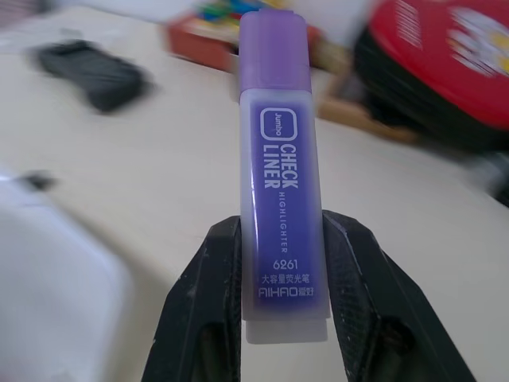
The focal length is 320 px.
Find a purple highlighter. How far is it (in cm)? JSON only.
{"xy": [281, 171], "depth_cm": 9.5}
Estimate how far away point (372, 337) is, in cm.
6.0
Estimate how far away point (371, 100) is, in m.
0.378
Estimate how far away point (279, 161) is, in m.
0.096
